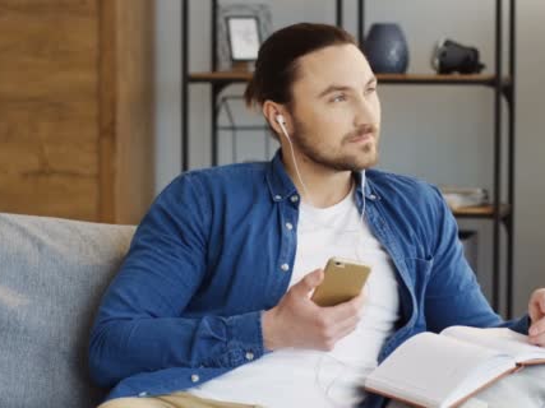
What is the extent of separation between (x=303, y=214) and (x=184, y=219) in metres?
0.21

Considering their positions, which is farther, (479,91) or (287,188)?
(479,91)

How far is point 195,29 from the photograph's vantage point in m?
4.47

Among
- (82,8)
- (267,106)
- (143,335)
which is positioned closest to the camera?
(143,335)

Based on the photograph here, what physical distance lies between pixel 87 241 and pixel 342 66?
50 centimetres

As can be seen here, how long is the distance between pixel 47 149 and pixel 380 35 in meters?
1.21

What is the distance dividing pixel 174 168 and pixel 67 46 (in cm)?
70

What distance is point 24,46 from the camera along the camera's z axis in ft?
13.2

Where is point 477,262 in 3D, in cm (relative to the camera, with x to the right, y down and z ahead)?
(76, 22, 432)

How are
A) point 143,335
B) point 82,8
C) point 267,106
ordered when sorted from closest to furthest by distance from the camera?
point 143,335 < point 267,106 < point 82,8

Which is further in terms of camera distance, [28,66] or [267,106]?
[28,66]

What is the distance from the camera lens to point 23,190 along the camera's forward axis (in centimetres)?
408

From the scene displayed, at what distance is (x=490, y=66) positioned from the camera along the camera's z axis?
4.28 metres

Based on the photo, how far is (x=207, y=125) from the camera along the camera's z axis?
4.49m

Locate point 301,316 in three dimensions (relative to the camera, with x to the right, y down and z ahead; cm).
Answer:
(4, 15, 159)

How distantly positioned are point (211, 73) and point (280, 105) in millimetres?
2088

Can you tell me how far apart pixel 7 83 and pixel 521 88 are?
1.84 meters

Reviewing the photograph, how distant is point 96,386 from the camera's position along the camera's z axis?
1772mm

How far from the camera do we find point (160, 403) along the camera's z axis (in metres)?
1.66

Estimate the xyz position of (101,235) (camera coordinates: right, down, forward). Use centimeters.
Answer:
(-28, 5, 190)

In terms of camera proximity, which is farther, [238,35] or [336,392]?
[238,35]

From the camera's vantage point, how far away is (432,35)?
4.33 m

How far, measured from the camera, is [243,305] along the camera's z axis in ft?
5.87
